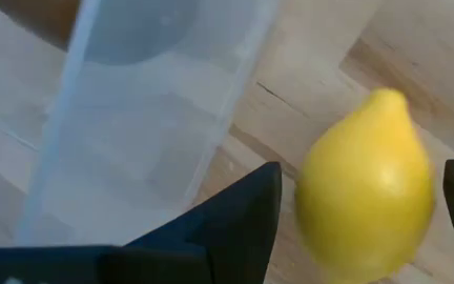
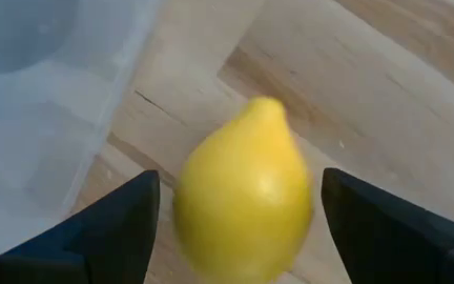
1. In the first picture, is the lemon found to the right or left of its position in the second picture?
right
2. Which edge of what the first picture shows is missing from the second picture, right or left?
left
